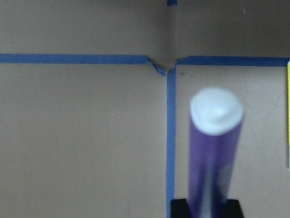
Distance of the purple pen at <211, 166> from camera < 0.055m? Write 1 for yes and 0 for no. 0
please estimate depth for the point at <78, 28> Somewhere near 0.369m.
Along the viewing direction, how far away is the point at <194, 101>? The camera is 0.097m from the point at <194, 101>.
